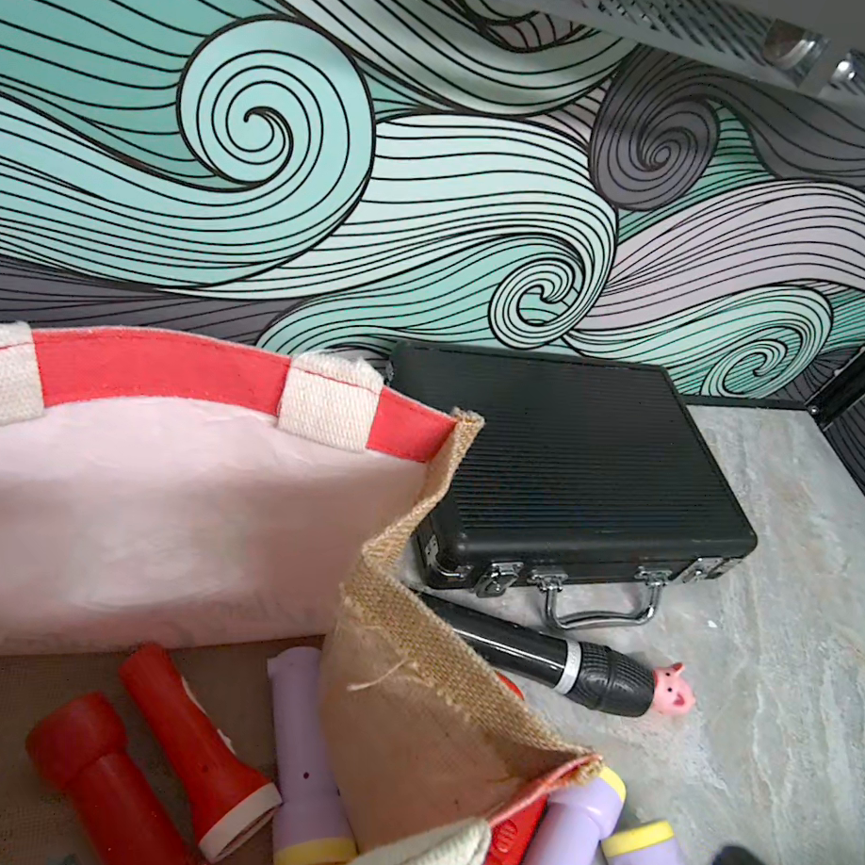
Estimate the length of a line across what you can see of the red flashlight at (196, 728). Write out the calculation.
Physical size ≈ 11.6 cm
Edges: (157, 644), (248, 839)
Apparent size = sqrt((248 - 157)^2 + (839 - 644)^2) = 215 px
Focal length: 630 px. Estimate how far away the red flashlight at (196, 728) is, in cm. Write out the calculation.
Distance from the camera = focal length * physical size / apparent size = 630 * 11.6 / 215 = 34.0 cm
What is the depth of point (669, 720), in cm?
49.6
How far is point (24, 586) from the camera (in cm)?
31.0
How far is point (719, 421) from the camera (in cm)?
73.0
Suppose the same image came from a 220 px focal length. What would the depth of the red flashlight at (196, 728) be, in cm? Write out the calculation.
Distance from the camera = focal length * physical size / apparent size = 220 * 11.6 / 215 = 11.9 cm
